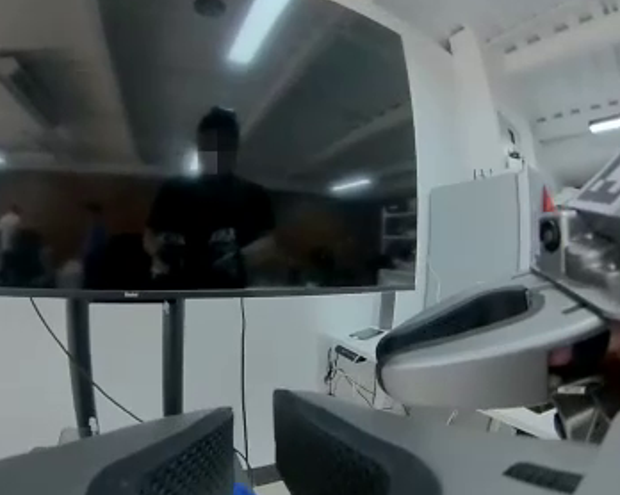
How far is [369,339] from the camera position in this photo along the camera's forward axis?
107.3 cm

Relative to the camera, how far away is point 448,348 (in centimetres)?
10.8

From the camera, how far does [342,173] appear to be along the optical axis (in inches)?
21.94

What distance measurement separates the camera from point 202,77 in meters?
0.408

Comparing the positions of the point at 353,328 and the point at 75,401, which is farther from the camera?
the point at 353,328

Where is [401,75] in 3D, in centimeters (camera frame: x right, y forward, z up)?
(26.0, 66.7, 45.7)

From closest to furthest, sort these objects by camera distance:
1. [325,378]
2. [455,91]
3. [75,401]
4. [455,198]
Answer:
[75,401] → [325,378] → [455,198] → [455,91]

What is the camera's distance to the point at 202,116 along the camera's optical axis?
410 mm

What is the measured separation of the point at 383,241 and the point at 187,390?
82.5 cm

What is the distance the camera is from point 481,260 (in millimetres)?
1307

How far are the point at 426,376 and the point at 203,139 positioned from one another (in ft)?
1.466

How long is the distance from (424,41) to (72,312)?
261.5 centimetres

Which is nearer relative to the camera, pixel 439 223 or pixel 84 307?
pixel 84 307

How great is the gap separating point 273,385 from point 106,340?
0.668 meters

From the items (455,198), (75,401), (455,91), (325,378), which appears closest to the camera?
(75,401)

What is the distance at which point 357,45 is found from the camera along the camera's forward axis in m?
0.592

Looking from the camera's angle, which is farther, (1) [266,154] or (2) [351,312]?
(2) [351,312]

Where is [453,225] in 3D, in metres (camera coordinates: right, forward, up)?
(0.795, 1.463, 0.127)

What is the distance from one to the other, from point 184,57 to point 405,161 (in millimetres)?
535

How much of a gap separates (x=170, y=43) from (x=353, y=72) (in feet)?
1.318

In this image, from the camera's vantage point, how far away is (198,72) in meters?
0.404

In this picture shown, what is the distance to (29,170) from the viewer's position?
26.2cm

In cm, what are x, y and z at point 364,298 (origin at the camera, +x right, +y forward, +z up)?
(25.9, 127.0, -23.6)
